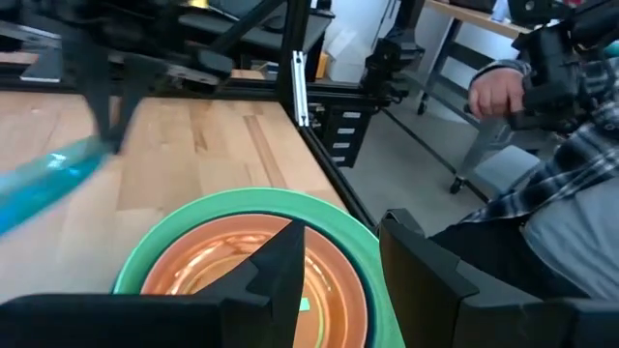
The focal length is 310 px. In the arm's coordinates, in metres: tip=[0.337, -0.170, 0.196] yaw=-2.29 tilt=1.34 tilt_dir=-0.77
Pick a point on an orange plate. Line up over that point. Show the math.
Orange plate: pixel (218, 245)
Going straight down, the gripper lands: below the picture
Gap right in the picture ≈ -0.065 m
Gap up in the picture ≈ 0.129 m
Picture right, in the arm's axes = (cos(yaw), sin(yaw)) = (cos(-2.29), sin(-2.29)) = (-0.659, -0.752)
Picture up, in the arm's axes = (-sin(yaw), cos(yaw)) = (0.752, -0.659)
Move = gap right × picture right + gap up × picture up = -0.065 × (-0.659, -0.752) + 0.129 × (0.752, -0.659) = (0.140, -0.036) m
Target = tip + move = (0.337, -0.170) + (0.140, -0.036) = (0.477, -0.206) m
Distance to move = √(0.140² + (-0.036)²) = 0.145 m
Already lined up (within 0.02 m)? 0.145 ≥ 0.02, so no
